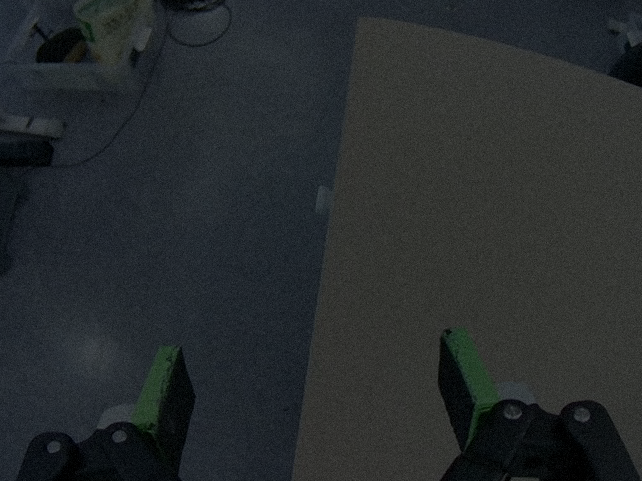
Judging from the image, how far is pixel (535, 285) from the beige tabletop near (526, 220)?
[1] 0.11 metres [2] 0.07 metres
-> [2] 0.07 metres
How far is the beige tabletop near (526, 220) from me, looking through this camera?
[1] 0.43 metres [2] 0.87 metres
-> [1] 0.43 metres
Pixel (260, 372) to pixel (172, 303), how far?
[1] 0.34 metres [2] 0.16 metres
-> [1] 0.34 metres
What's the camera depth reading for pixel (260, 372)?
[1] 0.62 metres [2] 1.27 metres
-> [2] 1.27 metres
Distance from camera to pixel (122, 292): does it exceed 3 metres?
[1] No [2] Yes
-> [1] No
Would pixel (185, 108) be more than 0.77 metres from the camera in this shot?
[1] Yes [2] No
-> [1] Yes
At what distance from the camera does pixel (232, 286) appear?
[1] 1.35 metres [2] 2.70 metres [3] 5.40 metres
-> [1] 1.35 metres
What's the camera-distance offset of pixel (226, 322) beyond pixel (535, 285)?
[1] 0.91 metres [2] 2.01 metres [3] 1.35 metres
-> [1] 0.91 metres
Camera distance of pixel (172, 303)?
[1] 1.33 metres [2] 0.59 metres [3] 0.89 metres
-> [1] 1.33 metres
